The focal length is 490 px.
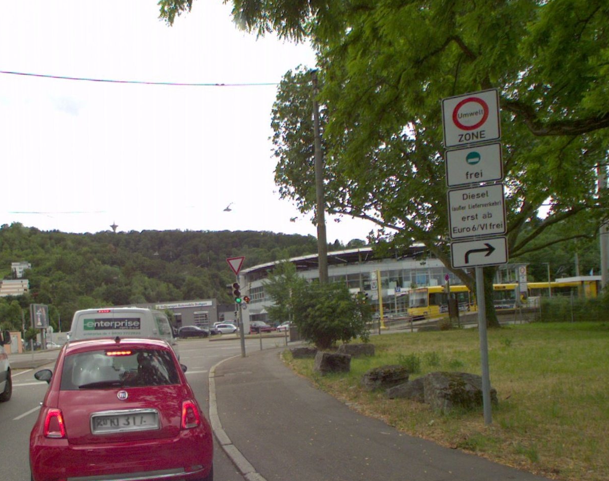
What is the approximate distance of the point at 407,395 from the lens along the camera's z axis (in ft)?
27.4

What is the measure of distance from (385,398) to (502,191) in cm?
357

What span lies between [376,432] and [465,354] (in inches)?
332

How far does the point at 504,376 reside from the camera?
393 inches

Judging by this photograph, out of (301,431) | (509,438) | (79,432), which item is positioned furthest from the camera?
(301,431)

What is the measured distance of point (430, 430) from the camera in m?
6.27

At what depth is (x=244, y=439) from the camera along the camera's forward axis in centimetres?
594

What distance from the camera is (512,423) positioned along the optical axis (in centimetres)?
621

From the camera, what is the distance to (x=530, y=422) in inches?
243

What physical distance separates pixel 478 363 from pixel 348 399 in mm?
4951

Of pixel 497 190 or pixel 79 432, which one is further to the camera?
pixel 497 190

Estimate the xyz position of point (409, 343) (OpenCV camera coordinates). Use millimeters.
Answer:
(3901, 3982, 20035)

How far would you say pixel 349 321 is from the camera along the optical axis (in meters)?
18.8

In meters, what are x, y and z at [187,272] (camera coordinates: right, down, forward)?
(-9.41, 2.38, 38.56)

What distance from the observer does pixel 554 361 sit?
12.0m

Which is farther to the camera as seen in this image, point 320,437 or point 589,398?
point 589,398

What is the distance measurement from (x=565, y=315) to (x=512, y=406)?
2987 cm

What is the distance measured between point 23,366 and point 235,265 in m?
9.63

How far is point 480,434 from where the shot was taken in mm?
5618

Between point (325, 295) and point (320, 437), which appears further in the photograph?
point (325, 295)

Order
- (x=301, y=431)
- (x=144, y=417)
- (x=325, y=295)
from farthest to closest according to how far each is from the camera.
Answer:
(x=325, y=295), (x=301, y=431), (x=144, y=417)

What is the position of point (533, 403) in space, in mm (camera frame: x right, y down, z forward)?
(2981, 2203, 7156)

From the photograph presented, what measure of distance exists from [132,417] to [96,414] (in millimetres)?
359
